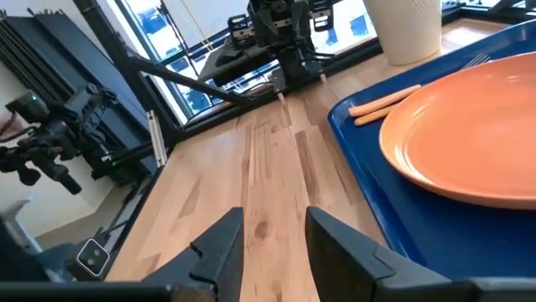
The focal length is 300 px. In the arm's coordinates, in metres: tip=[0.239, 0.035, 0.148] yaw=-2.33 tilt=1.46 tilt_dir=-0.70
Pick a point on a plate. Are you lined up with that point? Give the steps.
Plate: at (460, 131)
Going straight down, the gripper lands: below the image
Offset right in the image ≈ 0.184 m
Offset up in the image ≈ 0.234 m
Image right, in the arm's axes = (cos(yaw), sin(yaw)) = (cos(-2.33), sin(-2.33)) = (-0.688, -0.725)
Image up, in the arm's axes = (-sin(yaw), cos(yaw)) = (0.725, -0.688)
Move = offset right × image right + offset up × image up = 0.184 × (-0.688, -0.725) + 0.234 × (0.725, -0.688) = (0.043, -0.294) m
Target = tip + move = (0.239, 0.035) + (0.043, -0.294) = (0.282, -0.259) m
Length of the move = √(0.043² + (-0.294)²) = 0.297 m
Lined up (within 0.02 m)? 0.297 ≥ 0.02, so no
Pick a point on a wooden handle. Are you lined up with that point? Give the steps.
Wooden handle: at (359, 110)
Going straight down, the gripper lands: below the image
Offset right in the image ≈ 0.115 m
Offset up in the image ≈ 0.378 m
Image right, in the arm's axes = (cos(yaw), sin(yaw)) = (cos(-2.33), sin(-2.33)) = (-0.688, -0.725)
Image up, in the arm's axes = (-sin(yaw), cos(yaw)) = (0.725, -0.688)
Move = offset right × image right + offset up × image up = 0.115 × (-0.688, -0.725) + 0.378 × (0.725, -0.688) = (0.195, -0.343) m
Target = tip + move = (0.239, 0.035) + (0.195, -0.343) = (0.434, -0.308) m
Length of the move = √(0.195² + (-0.343)²) = 0.395 m
Lined up (within 0.02 m)? 0.395 ≥ 0.02, so no
